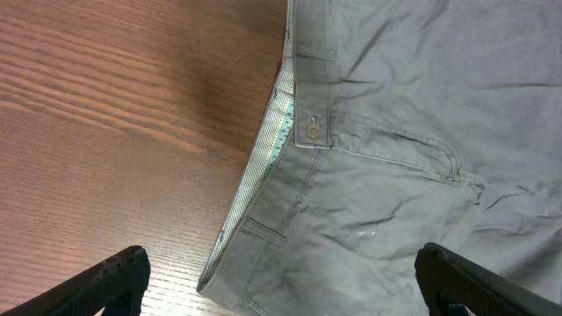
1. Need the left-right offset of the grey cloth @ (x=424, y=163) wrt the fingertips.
Right by 0.16 m.
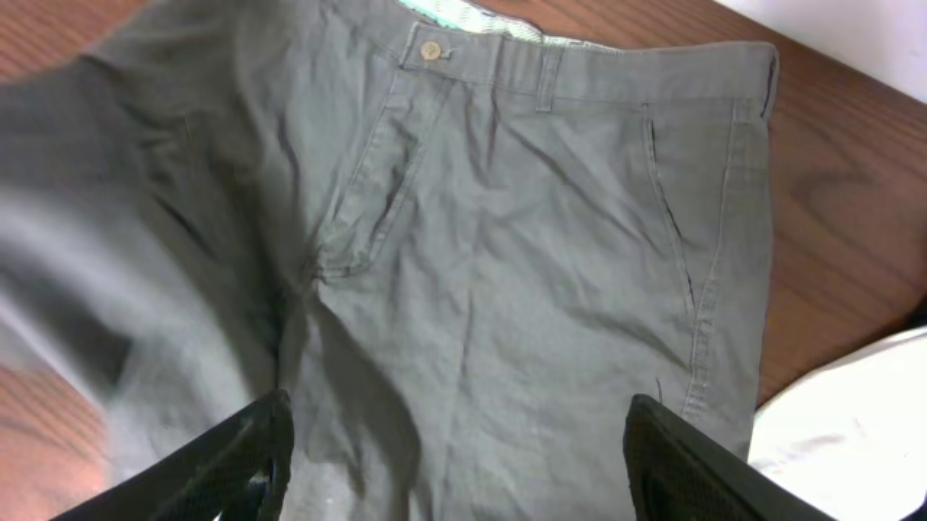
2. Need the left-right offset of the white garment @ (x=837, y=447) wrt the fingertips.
Right by 0.24 m.
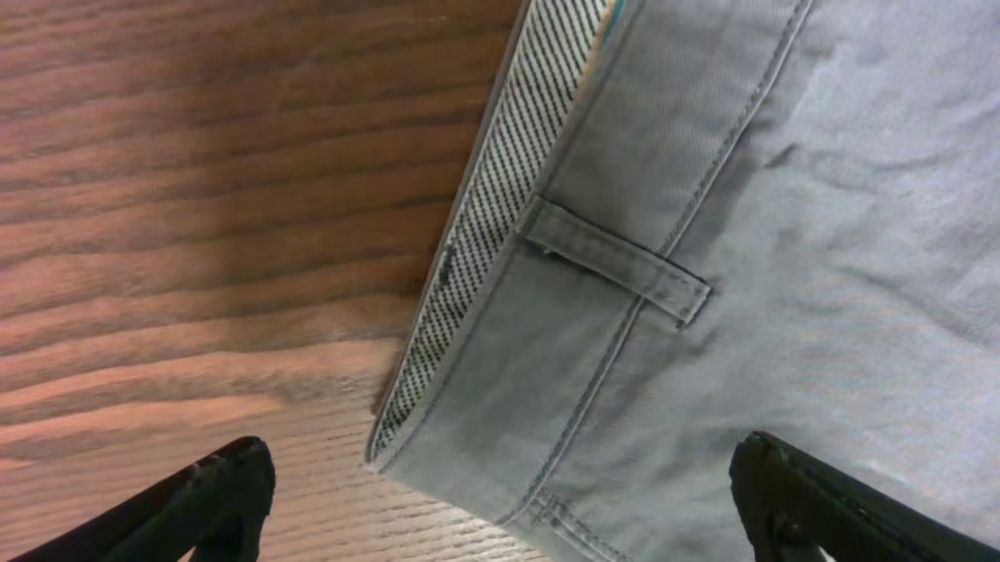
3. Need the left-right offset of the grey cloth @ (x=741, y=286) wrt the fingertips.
Right by 0.07 m.
